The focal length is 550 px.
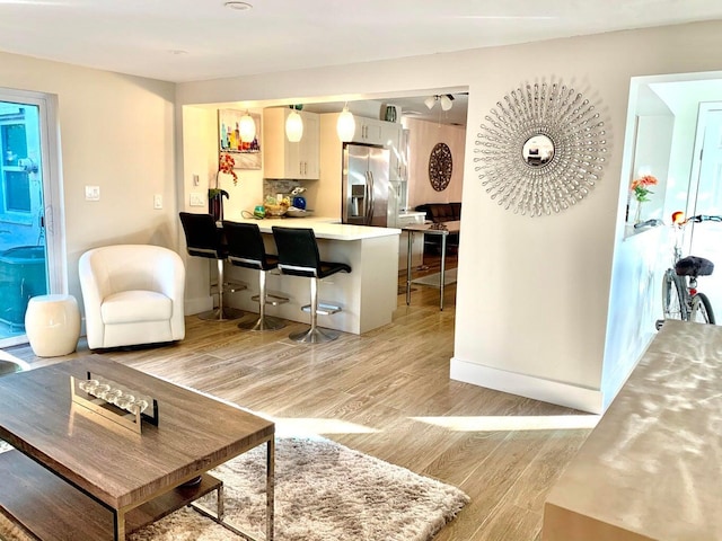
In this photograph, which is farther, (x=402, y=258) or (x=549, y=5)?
(x=402, y=258)

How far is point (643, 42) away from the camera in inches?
119

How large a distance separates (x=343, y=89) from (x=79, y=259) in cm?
260

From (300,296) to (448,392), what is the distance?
212 centimetres

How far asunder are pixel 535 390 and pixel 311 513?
1.92m

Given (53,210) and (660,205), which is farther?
(660,205)

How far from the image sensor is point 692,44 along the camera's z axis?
9.41ft

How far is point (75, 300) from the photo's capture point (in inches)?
170

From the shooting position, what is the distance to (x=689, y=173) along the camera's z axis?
547 centimetres

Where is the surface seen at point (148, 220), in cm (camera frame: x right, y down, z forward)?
(-204, -48, 525)

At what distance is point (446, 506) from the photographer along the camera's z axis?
7.67ft

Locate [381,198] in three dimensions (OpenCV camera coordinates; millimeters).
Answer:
(297, -1021, 7793)

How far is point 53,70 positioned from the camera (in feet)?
14.4

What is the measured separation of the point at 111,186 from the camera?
4895 mm

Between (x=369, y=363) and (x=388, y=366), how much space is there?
16cm

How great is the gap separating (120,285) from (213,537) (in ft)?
9.94

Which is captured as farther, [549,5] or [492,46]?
[492,46]

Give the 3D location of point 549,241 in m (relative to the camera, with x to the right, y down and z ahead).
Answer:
(1.20, -0.18, 3.47)

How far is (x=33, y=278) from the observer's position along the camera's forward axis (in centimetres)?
459

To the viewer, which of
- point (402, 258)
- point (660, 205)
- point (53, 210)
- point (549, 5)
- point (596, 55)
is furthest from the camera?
point (402, 258)

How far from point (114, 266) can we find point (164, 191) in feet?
3.54

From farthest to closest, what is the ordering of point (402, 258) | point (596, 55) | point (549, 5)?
1. point (402, 258)
2. point (596, 55)
3. point (549, 5)

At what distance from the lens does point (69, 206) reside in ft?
15.1
